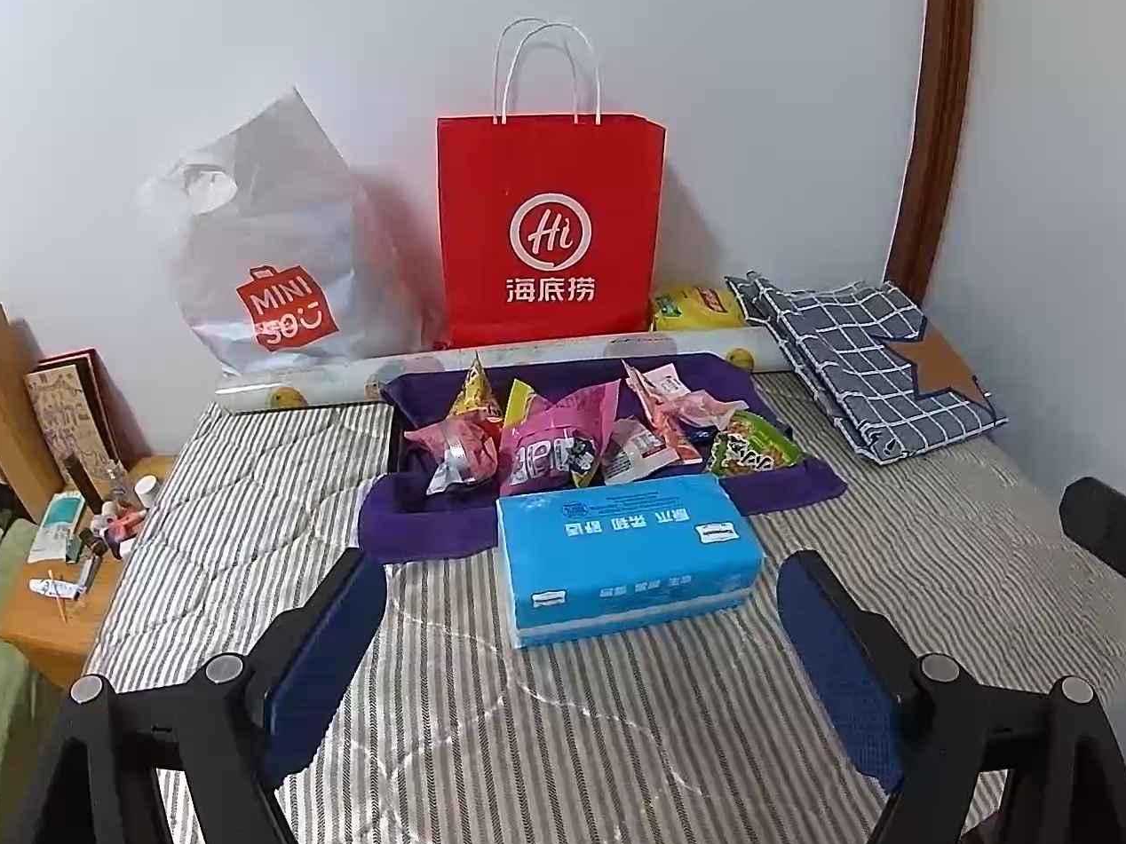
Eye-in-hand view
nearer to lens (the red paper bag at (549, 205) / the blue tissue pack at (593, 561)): blue tissue pack
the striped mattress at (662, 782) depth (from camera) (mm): 238
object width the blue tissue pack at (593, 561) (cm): 9
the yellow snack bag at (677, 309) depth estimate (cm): 65
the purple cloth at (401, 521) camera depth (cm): 35
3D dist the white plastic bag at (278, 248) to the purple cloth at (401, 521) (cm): 29
